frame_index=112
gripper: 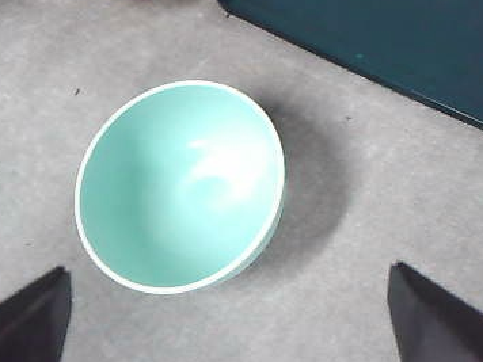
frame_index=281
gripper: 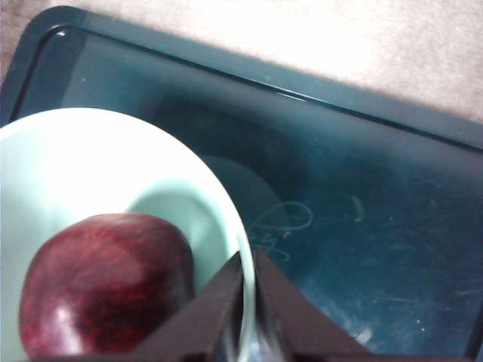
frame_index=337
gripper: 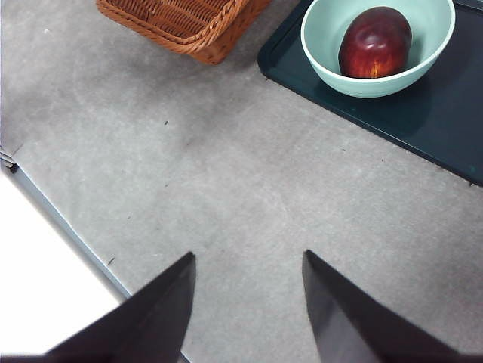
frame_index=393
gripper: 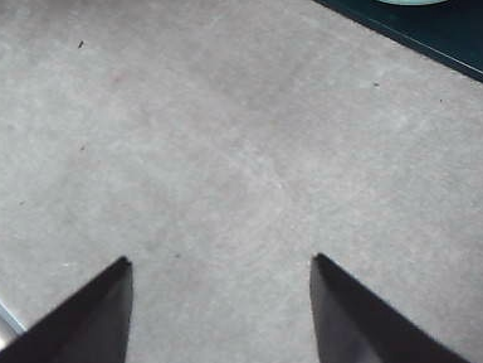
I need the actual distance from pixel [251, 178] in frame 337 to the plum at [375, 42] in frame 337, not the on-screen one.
About 156 millimetres
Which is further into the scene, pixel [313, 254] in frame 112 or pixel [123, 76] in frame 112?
Pixel [123, 76] in frame 112
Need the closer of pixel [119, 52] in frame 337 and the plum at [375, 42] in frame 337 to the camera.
The plum at [375, 42] in frame 337
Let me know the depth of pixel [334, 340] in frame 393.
About 104 millimetres
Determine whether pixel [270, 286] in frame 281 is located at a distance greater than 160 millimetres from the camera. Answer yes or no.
No
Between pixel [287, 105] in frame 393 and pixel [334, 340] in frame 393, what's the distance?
About 230 millimetres
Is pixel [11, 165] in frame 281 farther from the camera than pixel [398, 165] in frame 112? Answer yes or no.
No
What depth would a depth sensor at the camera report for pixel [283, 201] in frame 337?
About 311 millimetres
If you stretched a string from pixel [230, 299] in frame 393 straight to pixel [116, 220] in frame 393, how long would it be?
About 83 millimetres
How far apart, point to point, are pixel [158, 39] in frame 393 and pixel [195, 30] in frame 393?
About 26 millimetres
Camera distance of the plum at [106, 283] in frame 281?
About 102 millimetres
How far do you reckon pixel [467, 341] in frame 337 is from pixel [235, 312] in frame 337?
About 172 millimetres
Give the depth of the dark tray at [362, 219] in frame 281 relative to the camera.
About 146 millimetres
